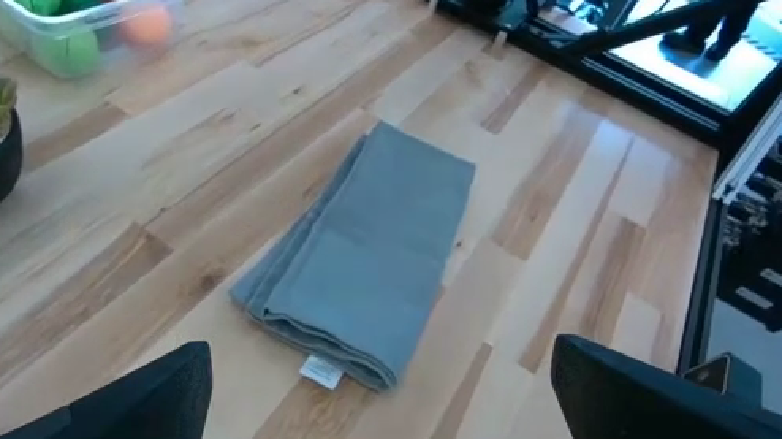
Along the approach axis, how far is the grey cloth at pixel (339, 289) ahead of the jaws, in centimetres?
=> 23.9
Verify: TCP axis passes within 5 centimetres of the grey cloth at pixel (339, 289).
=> no
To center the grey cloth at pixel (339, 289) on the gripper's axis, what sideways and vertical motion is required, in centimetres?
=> 0.6 to the left, 8.0 down
